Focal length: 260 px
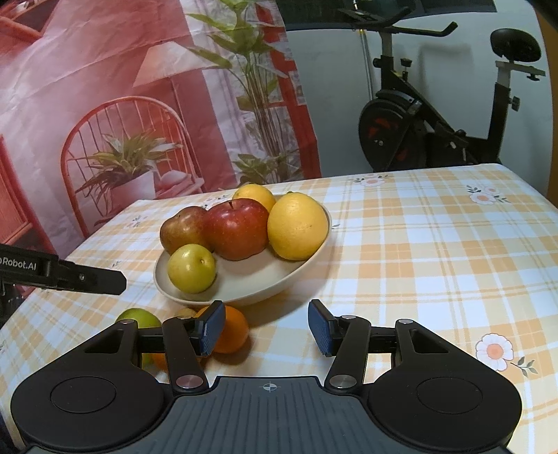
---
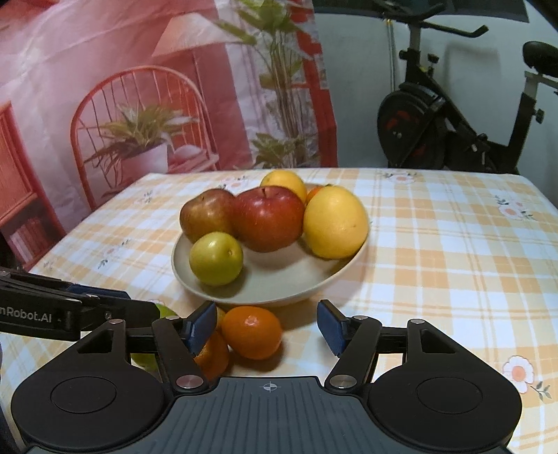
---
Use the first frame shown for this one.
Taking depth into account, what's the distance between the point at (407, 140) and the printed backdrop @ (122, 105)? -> Going straight from the point at (407, 140) to the printed backdrop @ (122, 105) covers 46.1 inches.
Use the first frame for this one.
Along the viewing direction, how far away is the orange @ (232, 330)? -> The camera's distance to the orange @ (232, 330) comes out to 6.5 inches.
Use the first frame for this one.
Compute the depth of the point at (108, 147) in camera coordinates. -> The camera sees the point at (108, 147) at a depth of 23.9 inches.
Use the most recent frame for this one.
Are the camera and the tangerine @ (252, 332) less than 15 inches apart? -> yes
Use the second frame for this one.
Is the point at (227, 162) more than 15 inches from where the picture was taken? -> yes
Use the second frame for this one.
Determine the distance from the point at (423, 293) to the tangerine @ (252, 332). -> In the real scene, the point at (423, 293) and the tangerine @ (252, 332) are separated by 5.4 inches, point to point.
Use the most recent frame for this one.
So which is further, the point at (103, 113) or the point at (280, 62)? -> Out of the point at (103, 113) and the point at (280, 62), the one further from the camera is the point at (280, 62).
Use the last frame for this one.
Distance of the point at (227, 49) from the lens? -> The point at (227, 49) sits 24.7 inches from the camera.
